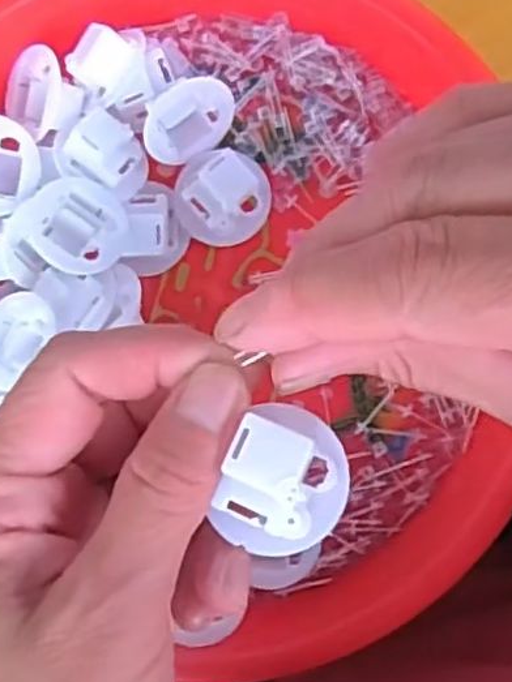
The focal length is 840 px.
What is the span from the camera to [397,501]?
11.40 inches

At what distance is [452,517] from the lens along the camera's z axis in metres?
0.279

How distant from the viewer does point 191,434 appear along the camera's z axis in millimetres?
177

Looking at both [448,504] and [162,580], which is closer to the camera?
[162,580]

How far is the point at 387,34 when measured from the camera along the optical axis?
0.924 feet

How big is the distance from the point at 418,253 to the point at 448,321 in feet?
0.041

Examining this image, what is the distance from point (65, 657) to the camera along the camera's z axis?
0.529ft

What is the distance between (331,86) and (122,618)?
0.197 metres

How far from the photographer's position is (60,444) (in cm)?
18.5

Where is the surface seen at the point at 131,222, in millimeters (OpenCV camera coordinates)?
(-43, -40, 284)

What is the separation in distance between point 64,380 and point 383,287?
0.075 m

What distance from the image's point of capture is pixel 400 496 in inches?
11.40

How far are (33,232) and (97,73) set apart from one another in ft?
0.192

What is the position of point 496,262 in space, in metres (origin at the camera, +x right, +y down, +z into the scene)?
(0.038, -0.012, 0.135)

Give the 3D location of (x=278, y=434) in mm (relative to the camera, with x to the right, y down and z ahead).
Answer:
(5, 20, 176)

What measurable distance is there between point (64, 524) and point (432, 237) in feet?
0.342

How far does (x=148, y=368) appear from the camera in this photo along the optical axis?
0.184 metres

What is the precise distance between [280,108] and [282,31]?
0.026m

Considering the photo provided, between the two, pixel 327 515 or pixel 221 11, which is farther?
pixel 221 11

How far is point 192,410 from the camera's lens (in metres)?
0.179
